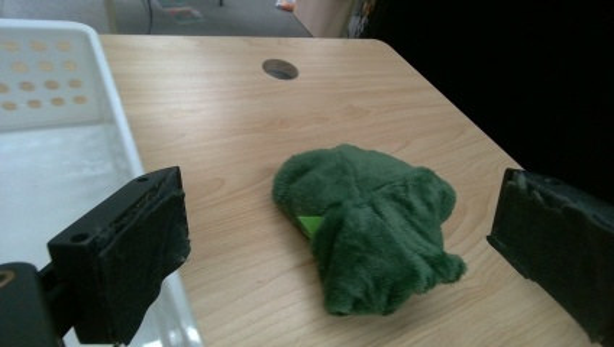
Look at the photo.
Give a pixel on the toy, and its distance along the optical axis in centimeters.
(x=369, y=223), 21.7 cm
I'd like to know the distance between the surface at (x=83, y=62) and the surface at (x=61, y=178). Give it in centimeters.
9.1
